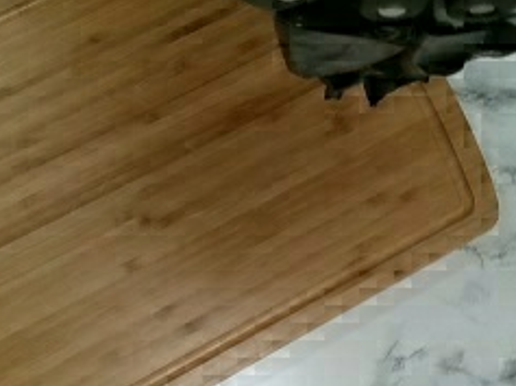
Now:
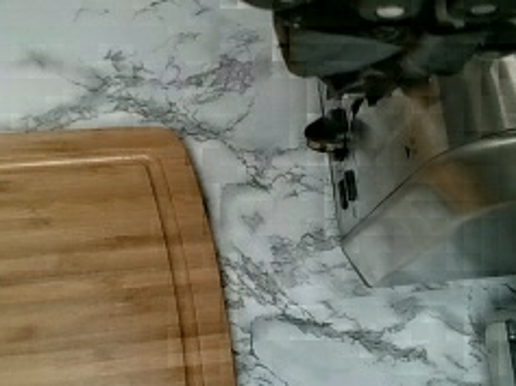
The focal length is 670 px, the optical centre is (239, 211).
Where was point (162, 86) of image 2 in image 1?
out of view
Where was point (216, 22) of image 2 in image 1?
out of view
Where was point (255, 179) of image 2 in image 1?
out of view
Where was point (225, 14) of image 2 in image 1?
out of view
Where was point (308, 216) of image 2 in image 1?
out of view
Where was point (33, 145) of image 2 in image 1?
out of view
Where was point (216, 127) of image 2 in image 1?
out of view
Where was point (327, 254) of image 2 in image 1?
out of view
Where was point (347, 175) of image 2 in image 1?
out of view
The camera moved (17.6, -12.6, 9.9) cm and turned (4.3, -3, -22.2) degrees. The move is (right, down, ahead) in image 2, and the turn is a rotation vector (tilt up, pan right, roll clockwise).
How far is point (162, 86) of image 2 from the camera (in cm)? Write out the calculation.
In image 1: out of view, so can't triangulate
Depth by eye ≈ 41.6 cm
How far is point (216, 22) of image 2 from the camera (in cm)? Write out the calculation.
In image 1: out of view, so can't triangulate
Depth by eye ≈ 43.1 cm
